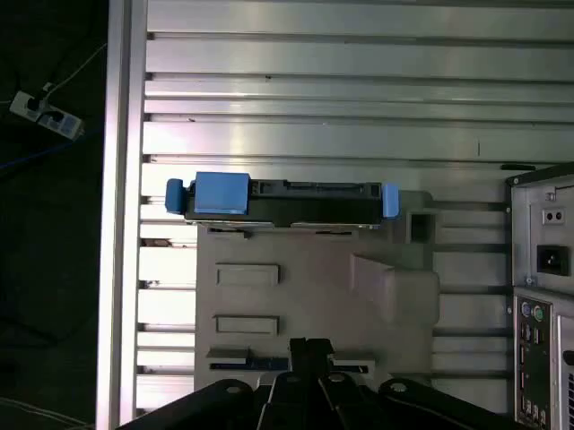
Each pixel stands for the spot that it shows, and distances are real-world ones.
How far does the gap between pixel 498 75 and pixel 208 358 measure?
1.232 ft

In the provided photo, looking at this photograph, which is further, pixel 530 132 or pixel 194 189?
pixel 530 132

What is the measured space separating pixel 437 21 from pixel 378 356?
0.324 m

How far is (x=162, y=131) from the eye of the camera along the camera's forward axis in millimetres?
340

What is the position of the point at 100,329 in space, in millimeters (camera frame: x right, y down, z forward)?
(-173, 104, 332)

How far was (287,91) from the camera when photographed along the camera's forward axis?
0.342 m

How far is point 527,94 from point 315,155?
215 millimetres

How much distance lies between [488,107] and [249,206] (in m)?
0.284

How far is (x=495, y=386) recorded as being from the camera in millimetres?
331

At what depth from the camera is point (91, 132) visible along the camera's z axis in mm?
1162

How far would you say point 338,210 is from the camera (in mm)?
181

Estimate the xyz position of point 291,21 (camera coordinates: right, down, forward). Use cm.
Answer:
(0.6, -19.2, 34.2)

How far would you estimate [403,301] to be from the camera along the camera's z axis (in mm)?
189

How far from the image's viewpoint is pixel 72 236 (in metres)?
1.153

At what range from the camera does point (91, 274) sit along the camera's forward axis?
115.4cm

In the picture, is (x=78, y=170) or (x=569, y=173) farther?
(x=78, y=170)

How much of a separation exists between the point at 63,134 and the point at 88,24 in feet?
1.253

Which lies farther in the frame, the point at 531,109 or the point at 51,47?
the point at 51,47

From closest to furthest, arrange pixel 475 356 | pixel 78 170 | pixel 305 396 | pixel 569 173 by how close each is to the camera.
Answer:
pixel 305 396 → pixel 569 173 → pixel 475 356 → pixel 78 170

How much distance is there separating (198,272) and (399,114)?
241 mm

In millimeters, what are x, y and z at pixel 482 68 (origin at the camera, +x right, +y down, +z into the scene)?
(191, -145, 340)

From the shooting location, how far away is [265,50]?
0.342m

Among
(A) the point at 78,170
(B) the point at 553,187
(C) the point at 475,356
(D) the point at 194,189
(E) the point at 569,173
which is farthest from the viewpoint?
(A) the point at 78,170
